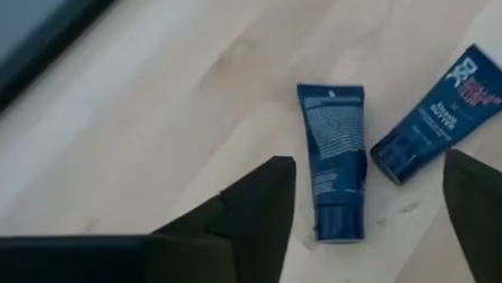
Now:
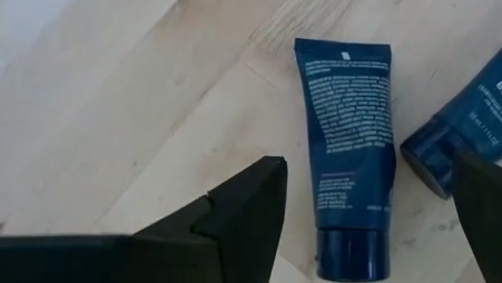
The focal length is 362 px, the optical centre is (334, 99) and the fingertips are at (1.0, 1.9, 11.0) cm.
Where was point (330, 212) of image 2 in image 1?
[323, 195]
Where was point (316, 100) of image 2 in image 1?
[312, 124]
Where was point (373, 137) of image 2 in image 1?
[349, 145]
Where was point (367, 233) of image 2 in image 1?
[347, 206]
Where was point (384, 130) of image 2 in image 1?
[357, 141]
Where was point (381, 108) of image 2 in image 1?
[355, 127]
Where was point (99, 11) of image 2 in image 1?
[161, 71]
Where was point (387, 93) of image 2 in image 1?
[360, 117]
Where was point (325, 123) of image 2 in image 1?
[318, 138]
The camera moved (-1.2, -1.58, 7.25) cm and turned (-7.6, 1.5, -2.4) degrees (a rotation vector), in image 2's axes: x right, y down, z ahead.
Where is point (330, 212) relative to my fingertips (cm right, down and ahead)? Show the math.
Match in image 1: (323, 195)
Lens distortion: small
Corrected for the turn = (323, 195) rotated by (7.6, -1.5, 2.4) degrees = (311, 144)
Parallax in y = 144 - 212 = -68 px
Pixels from centre = 144 - 99 = 45 px
Depth = (focal length * move down - pixels from centre * move ahead) / parallax = (362 * (-1.58) - 45 * 7.25) / (-68) = (-571.96 - 326.25) / (-68) = -898.21 / (-68) = 13.2 cm
Right of the camera = (x - centre x) * depth / focal length = (330 - 334) * 13.2 / 362 = -0.1 cm
Down from the camera = (y - centre y) * depth / focal length = (212 - 99) * 13.2 / 362 = 4.1 cm
From the fingertips = (right, down, depth) - fingertips = (-0.1, 4.1, 13.2) - (1.0, 1.9, 11.0) = (-1.1, 2.2, 2.2) cm
Between the fingers? no
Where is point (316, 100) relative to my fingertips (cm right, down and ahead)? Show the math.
Match in image 1: (312, 124)
Lens distortion: small
Corrected for the turn = (312, 124) rotated by (7.6, -1.5, 2.4) degrees = (302, 75)
Parallax in y = 75 - 100 = -25 px
Pixels from centre = 75 - 99 = -24 px
Depth = (focal length * move down - pixels from centre * move ahead) / parallax = (362 * (-1.58) - (-24) * 7.25) / (-25) = (-571.96 - (-174)) / (-25) = -397.96 / (-25) = 15.9 cm
Right of the camera = (x - centre x) * depth / focal length = (316 - 334) * 15.9 / 362 = -0.8 cm
Down from the camera = (y - centre y) * depth / focal length = (100 - 99) * 15.9 / 362 = 0.0 cm
From the fingertips = (right, down, depth) - fingertips = (-0.8, 0.0, 15.9) - (1.0, 1.9, 11.0) = (-1.8, -1.9, 4.9) cm
Between the fingers? no
